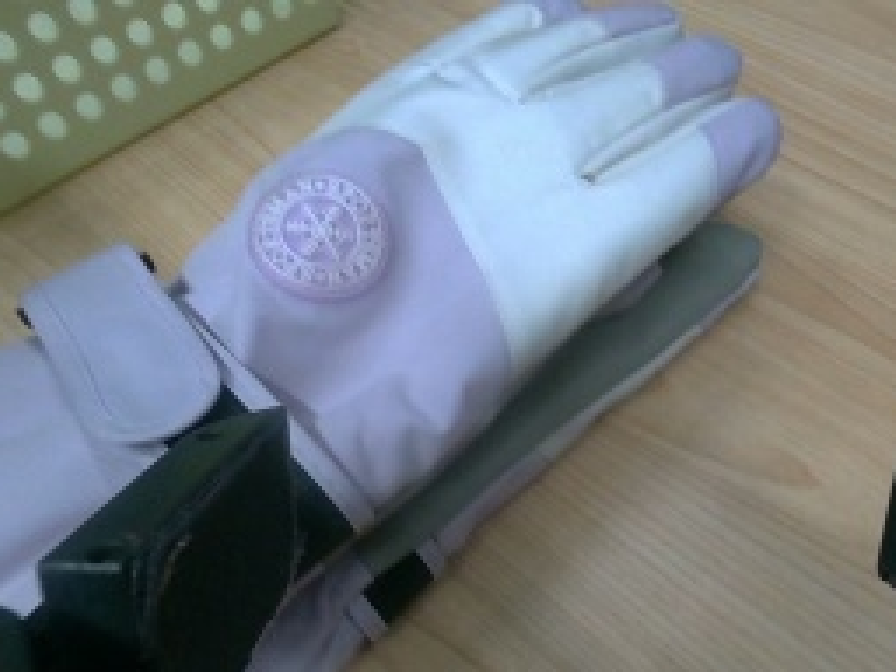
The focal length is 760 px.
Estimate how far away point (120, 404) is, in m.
0.140
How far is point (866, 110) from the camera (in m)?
0.291
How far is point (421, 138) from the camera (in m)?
0.173
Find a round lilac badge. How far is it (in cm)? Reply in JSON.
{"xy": [320, 236], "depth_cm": 15.8}
